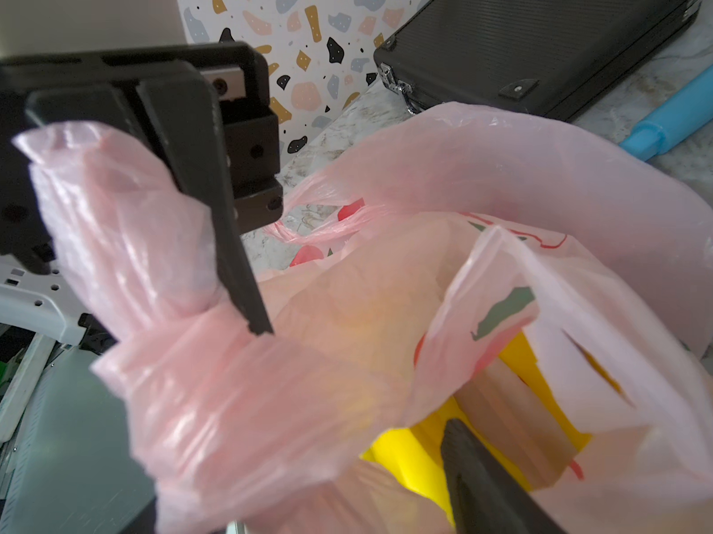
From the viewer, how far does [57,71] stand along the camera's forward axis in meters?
0.074

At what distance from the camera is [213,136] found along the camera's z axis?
0.080 meters

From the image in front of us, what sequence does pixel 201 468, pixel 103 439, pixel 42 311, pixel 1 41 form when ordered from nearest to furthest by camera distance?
pixel 201 468, pixel 1 41, pixel 42 311, pixel 103 439

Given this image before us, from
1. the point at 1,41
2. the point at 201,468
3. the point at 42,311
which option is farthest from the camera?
the point at 42,311

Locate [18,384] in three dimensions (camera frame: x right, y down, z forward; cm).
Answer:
(-73.3, 23.8, 61.1)

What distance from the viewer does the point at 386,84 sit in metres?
0.493

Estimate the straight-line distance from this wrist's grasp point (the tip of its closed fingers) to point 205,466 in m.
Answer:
0.052

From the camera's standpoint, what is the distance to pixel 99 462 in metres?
0.419

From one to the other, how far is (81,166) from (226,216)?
2.9 centimetres

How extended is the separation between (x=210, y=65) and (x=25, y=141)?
0.066 m

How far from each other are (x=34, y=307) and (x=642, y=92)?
0.614 metres

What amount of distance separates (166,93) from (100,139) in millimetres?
26

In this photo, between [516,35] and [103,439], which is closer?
[516,35]

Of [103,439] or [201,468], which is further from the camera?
[103,439]

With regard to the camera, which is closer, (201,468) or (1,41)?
(201,468)

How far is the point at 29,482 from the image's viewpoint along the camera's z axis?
477 millimetres

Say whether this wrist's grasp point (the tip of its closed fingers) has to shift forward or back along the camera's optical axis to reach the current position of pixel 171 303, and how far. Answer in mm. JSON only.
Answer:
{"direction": "back", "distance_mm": 37}

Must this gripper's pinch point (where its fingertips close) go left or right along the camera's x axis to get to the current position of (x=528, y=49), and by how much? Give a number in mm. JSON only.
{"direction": "right", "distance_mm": 179}

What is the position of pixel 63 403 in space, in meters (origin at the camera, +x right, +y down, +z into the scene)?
(-0.559, 0.243, 0.542)

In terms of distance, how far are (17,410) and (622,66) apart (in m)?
1.108

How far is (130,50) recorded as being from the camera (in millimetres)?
89

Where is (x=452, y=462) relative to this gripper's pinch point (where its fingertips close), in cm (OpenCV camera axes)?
(3.2, 0.3, -0.6)

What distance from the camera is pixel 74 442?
18.49 inches

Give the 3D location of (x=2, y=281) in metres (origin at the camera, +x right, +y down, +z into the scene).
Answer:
(-0.323, 0.012, 0.256)

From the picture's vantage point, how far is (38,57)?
0.077 m

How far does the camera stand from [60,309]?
279mm

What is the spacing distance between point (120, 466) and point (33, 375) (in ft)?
1.512
